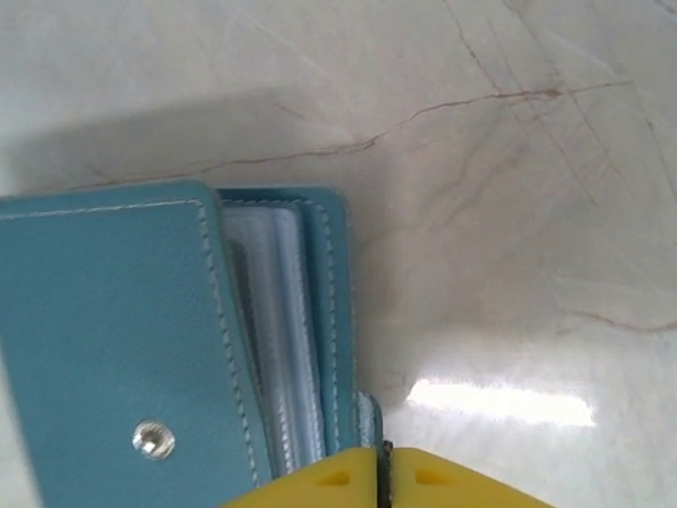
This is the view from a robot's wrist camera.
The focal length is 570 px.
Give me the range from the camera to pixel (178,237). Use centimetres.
10.1 cm
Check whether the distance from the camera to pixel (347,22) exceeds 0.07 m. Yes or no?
yes
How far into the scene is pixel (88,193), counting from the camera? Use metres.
0.106 m
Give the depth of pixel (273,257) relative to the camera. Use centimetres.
10.5 cm
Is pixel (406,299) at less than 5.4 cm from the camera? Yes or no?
no
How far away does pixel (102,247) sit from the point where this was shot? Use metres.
0.107 m
